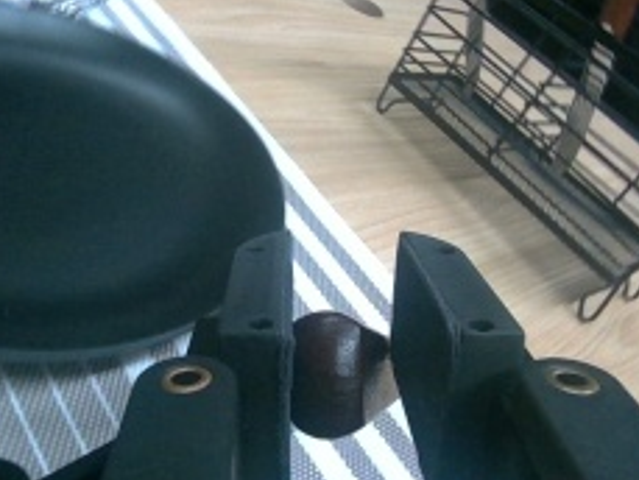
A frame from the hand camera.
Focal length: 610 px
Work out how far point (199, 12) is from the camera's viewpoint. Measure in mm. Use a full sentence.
The estimated depth of point (199, 12) from the camera is 444 mm.
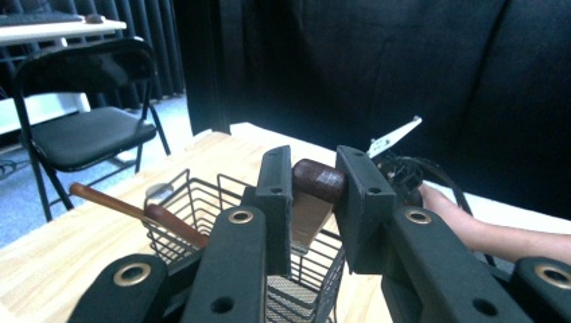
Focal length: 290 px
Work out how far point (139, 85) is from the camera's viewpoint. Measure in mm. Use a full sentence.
The estimated depth of point (139, 85) from the camera is 2299 mm.
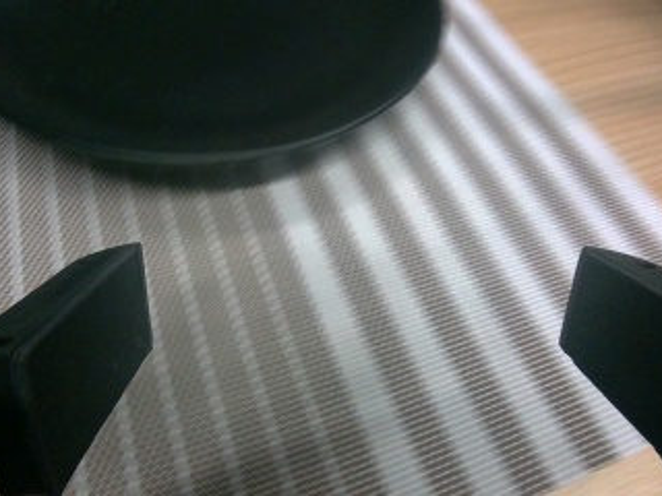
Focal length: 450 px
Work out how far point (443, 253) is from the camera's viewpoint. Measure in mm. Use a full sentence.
The estimated depth of point (443, 253) from the camera is 166 mm.
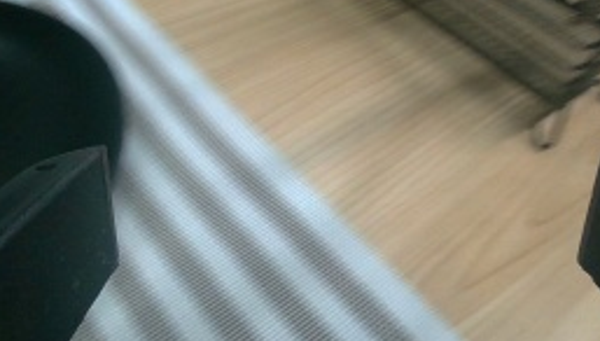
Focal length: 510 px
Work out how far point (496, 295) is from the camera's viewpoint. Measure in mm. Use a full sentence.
The estimated depth of point (496, 295) from the camera is 210 mm.
